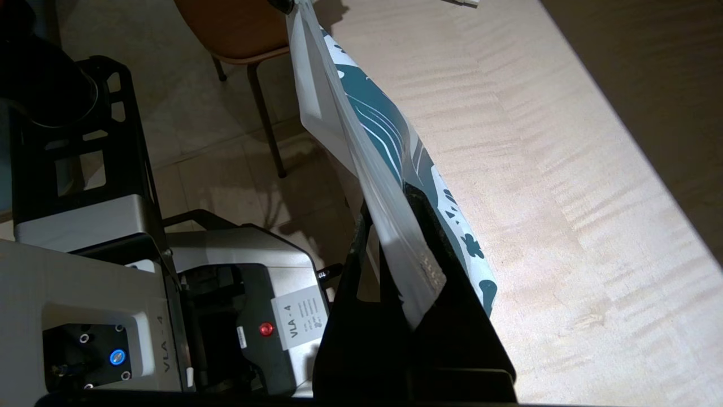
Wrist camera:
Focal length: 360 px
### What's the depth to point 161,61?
It's about 125.2 cm away.

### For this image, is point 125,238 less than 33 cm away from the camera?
Nope

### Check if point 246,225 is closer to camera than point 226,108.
Yep

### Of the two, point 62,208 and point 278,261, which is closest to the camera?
Point 62,208.

